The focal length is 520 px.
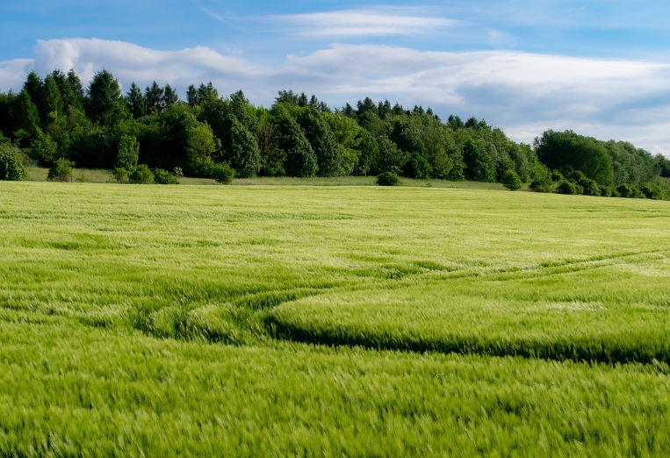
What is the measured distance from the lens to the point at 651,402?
3.50 metres

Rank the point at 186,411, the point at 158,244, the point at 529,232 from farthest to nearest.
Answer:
the point at 529,232
the point at 158,244
the point at 186,411

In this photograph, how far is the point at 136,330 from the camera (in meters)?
5.76

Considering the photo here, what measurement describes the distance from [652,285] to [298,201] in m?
25.0

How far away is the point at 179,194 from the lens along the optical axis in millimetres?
32562

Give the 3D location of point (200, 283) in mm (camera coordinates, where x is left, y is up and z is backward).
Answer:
(2025, -827, -7906)

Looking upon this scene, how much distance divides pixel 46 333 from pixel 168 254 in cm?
572

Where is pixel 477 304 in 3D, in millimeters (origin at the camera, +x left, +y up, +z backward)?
(-1844, -973, -6801)

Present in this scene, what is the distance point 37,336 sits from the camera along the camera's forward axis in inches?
207

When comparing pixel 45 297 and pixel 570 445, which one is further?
pixel 45 297

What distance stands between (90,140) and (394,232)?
216ft

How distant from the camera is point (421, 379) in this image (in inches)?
159

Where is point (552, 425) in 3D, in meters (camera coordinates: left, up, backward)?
(-1.35, -1.21, -3.24)

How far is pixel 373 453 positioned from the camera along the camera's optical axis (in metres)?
2.98

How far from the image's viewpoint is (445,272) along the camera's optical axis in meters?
10.1

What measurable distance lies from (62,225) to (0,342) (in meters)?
12.5

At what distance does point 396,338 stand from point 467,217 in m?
22.9

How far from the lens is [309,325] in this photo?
5805 mm

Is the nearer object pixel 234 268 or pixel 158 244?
pixel 234 268

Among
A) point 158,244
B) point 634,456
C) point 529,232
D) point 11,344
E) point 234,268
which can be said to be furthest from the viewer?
point 529,232

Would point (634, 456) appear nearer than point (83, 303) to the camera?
Yes

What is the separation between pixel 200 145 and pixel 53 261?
61.3 metres

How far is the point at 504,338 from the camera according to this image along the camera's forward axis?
514 cm
